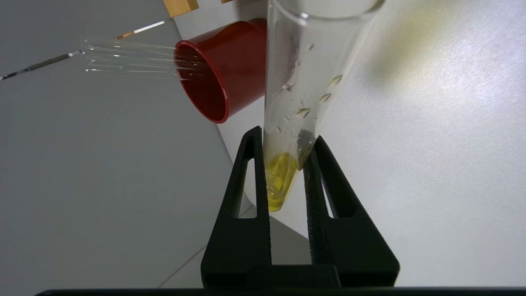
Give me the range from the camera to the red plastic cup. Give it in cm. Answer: About 21.6 centimeters
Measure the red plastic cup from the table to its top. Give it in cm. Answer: About 9.2 centimeters
